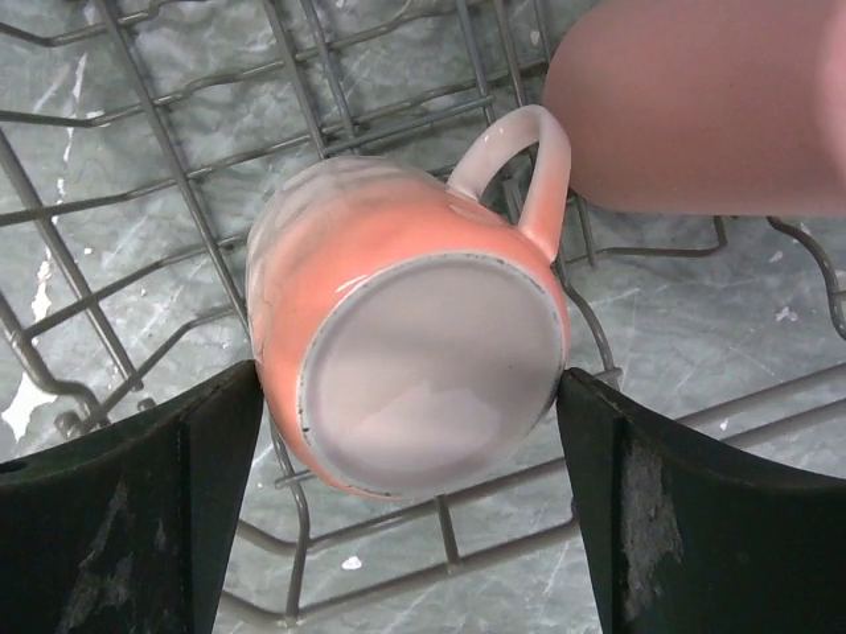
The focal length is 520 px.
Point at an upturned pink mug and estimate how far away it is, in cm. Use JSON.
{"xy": [397, 304], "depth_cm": 10.9}
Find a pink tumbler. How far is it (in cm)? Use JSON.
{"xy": [701, 106], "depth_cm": 12.8}
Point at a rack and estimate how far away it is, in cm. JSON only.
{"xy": [172, 145], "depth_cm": 20.8}
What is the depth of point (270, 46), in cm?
20.2
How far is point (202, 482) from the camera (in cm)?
10.0
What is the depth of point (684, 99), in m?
0.133
